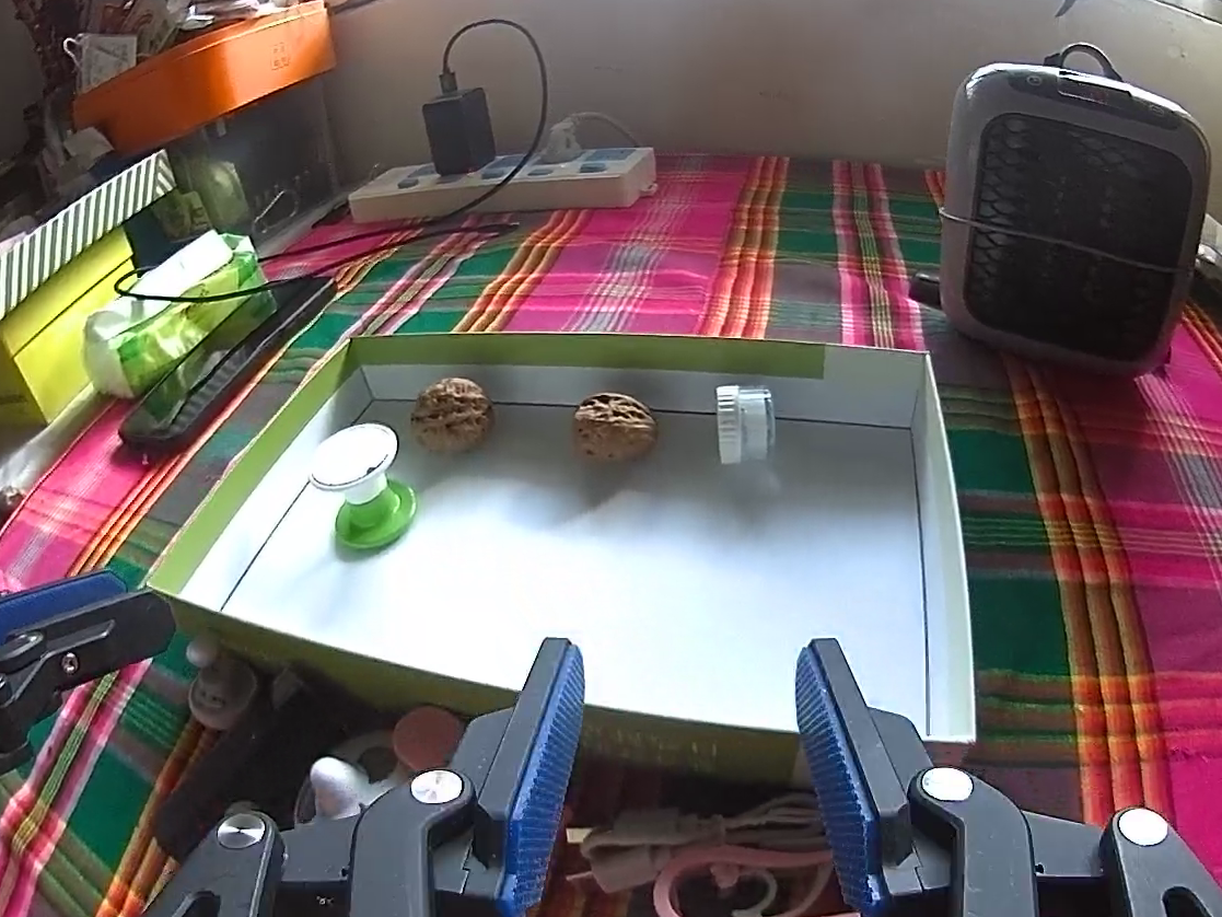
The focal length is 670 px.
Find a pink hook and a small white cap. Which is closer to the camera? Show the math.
Pink hook: at (744, 904), depth: about 13.5 cm
Small white cap: at (744, 425), depth: about 22.3 cm
Comparison: 13.5 < 22.3
Closer: pink hook
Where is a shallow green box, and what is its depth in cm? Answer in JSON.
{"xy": [580, 351], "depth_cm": 25.2}
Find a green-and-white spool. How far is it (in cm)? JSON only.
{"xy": [367, 483], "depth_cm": 21.0}
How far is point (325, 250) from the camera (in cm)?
46.3
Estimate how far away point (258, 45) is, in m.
0.394
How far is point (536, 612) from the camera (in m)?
0.199
